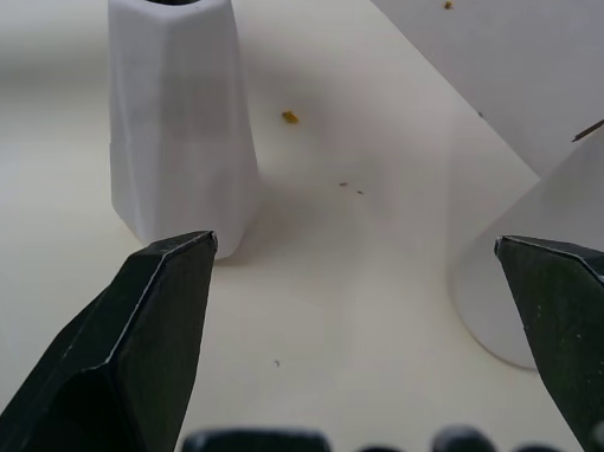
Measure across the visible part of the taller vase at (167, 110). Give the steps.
True size ≈ 5.7 cm
Edges: (110, 111), (247, 110)
Apparent size = √((247 - 110)² + (111 - 110)²) = 137 px
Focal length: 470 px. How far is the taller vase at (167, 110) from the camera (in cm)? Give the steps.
Distance = focal length · true size / apparent size = 470 · 5.7 / 137 = 19.6 cm
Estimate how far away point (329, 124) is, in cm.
35.1
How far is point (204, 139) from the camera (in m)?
0.20
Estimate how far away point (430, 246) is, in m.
0.30
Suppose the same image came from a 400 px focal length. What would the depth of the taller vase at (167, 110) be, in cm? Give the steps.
Distance = focal length · true size / apparent size = 400 · 5.7 / 137 = 16.6 cm
